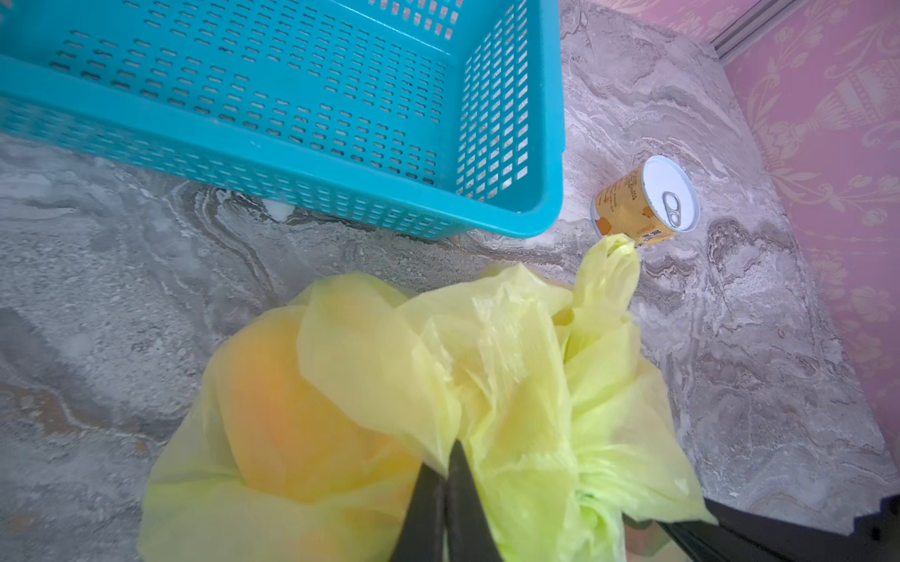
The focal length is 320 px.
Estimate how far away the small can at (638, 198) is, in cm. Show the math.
Physical span: about 6.9 cm
Endpoints: (623, 177), (666, 239)
Apparent span = sqrt((666 - 623)^2 + (239 - 177)^2) = 75 px
Distance from the camera = focal length * physical span / apparent span = 320 * 6.9 / 75 = 29.4 cm
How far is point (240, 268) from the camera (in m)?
0.206
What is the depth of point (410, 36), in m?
0.306
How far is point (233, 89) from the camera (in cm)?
23.3
